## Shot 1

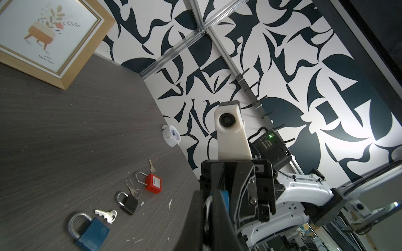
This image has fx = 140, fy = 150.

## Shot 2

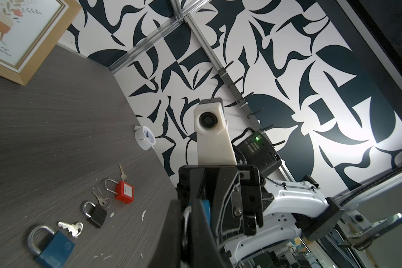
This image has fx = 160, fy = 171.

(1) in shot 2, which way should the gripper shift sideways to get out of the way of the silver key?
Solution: right
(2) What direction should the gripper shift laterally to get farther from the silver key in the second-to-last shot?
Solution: right
